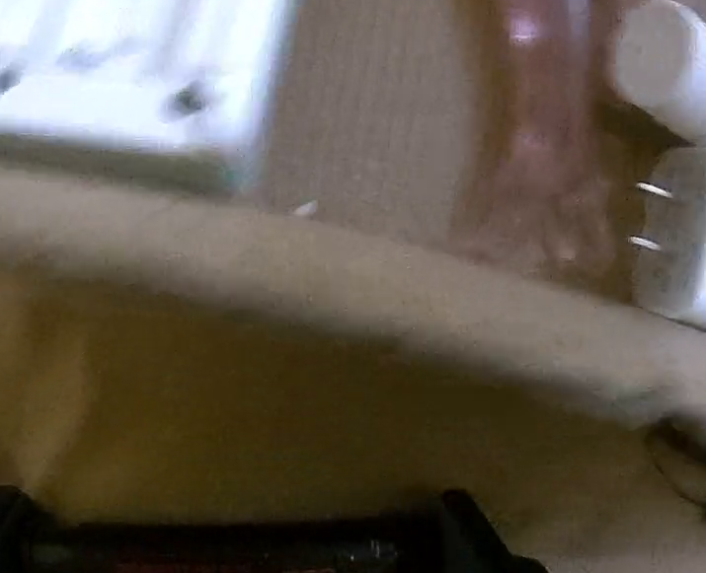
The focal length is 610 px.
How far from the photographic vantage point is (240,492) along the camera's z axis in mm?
104

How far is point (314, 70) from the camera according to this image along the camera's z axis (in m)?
0.119

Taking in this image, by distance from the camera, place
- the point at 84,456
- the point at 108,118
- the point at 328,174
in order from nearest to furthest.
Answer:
the point at 108,118 → the point at 84,456 → the point at 328,174

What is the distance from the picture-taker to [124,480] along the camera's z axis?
0.100m

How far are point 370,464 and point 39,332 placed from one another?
0.067m

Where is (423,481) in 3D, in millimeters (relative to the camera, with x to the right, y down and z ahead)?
(14, 37, 113)

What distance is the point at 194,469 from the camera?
103mm

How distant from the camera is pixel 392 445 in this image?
11.3 cm

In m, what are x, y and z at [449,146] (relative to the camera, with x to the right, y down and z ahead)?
(0.021, -0.029, 0.124)

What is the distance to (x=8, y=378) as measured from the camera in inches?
3.85

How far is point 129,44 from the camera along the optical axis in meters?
0.070

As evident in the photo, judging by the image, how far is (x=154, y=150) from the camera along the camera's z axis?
0.068 meters

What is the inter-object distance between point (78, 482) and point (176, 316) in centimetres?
3.6

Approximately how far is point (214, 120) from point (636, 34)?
0.095 meters

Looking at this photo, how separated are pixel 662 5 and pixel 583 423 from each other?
9.1cm

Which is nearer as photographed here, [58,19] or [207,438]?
[58,19]

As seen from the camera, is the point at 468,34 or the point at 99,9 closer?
the point at 99,9

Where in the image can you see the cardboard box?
[337,272]
